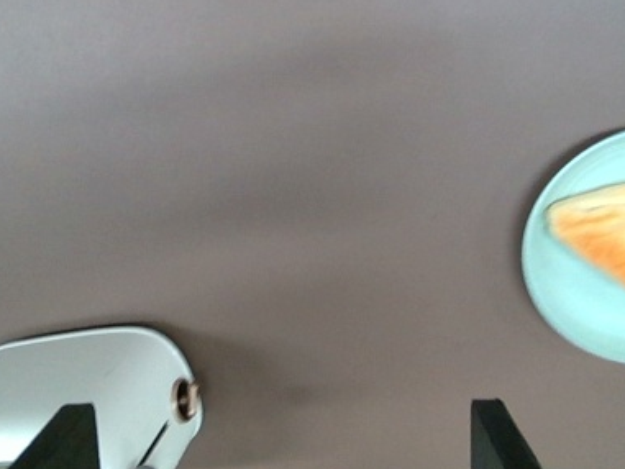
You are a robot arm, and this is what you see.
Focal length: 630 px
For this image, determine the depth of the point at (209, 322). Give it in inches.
It's about 23.8 inches away.
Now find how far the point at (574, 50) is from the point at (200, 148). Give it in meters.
It's about 0.308 meters.
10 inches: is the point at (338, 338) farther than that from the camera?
Yes.
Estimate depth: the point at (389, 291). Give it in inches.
The depth is 21.9 inches.
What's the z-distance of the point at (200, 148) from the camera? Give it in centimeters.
Depth: 53.8 centimeters.
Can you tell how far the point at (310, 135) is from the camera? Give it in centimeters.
Estimated at 51.4 centimeters.
